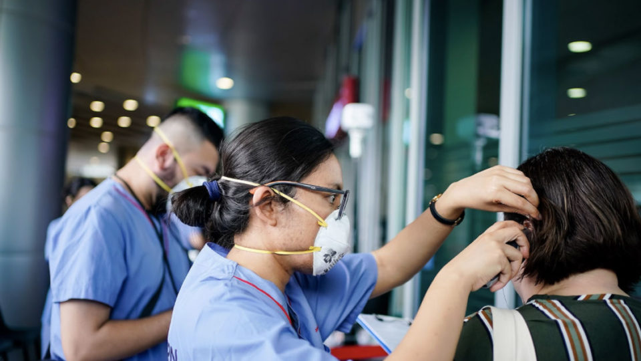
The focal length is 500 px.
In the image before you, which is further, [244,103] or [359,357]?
[244,103]

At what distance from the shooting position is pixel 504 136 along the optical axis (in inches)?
84.5

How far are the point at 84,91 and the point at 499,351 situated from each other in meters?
13.0

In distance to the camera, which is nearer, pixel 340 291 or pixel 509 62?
pixel 340 291

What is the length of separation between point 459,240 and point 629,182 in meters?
1.20

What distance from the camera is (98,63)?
9.93m

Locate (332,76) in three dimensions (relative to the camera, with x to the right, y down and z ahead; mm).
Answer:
(230, -1933, 9336)

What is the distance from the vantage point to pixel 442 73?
10.6 ft

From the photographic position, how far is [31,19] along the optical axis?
170 inches

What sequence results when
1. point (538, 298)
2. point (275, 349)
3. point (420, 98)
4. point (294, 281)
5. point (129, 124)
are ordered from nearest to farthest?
point (275, 349), point (538, 298), point (294, 281), point (420, 98), point (129, 124)

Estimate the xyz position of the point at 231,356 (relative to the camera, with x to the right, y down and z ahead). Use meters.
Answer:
(-0.17, 0.33, 0.95)

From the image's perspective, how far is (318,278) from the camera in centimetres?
150

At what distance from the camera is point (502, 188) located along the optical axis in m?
1.11

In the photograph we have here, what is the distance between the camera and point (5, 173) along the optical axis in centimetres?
422

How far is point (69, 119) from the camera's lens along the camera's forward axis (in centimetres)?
475

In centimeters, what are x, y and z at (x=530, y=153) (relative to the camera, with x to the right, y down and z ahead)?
(83, -11, 199)

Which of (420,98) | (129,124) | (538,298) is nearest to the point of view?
(538,298)

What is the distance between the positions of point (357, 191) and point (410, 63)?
2.60 m

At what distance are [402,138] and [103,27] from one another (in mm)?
6067

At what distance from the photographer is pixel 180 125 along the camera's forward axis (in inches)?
84.3

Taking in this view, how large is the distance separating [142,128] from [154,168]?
16.5 meters

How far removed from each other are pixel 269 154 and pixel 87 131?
63.4ft

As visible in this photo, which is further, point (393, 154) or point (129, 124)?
point (129, 124)
